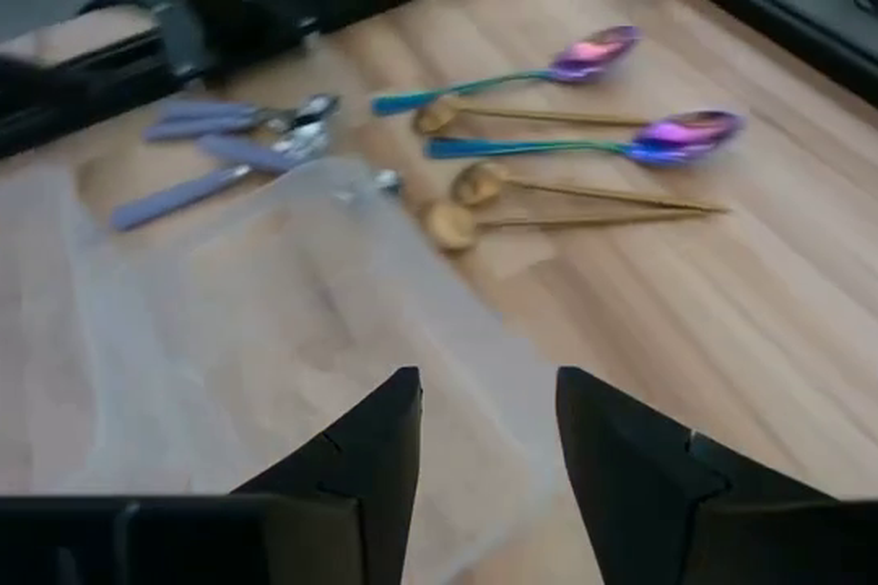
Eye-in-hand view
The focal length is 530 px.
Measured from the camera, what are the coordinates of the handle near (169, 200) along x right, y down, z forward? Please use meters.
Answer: -0.207, -0.071, 0.390
